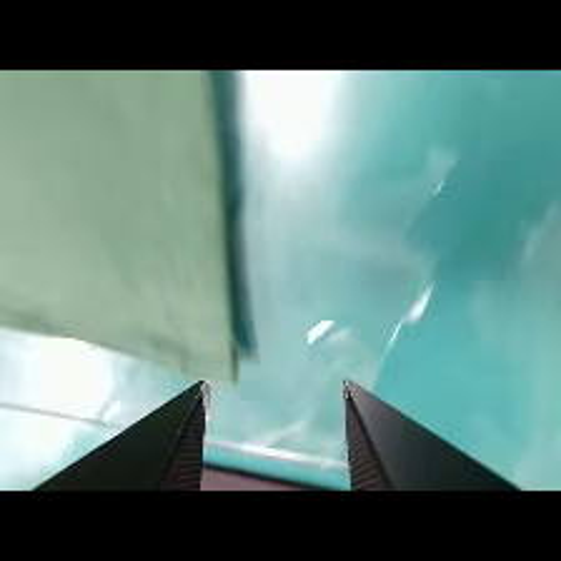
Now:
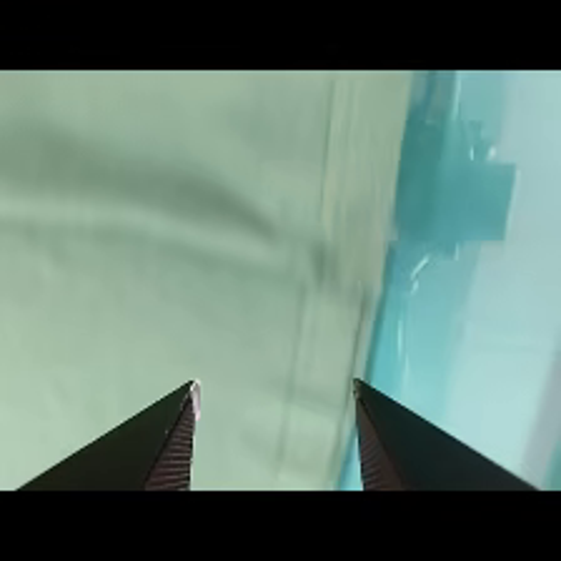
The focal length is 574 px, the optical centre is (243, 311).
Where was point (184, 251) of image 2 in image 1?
out of view
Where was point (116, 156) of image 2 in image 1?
out of view
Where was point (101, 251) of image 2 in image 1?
out of view
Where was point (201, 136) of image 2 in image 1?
out of view
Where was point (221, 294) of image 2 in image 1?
out of view
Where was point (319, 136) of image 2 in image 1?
out of view
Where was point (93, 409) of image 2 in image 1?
out of view
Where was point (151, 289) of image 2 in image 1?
out of view
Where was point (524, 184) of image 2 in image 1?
out of view
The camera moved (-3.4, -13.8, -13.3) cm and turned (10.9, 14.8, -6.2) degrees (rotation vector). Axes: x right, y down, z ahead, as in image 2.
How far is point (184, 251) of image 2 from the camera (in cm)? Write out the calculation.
Match in image 1: out of view, so can't triangulate
Depth ≈ 22.8 cm
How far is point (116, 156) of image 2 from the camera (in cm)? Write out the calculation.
Match in image 1: out of view, so can't triangulate
Depth ≈ 21.4 cm
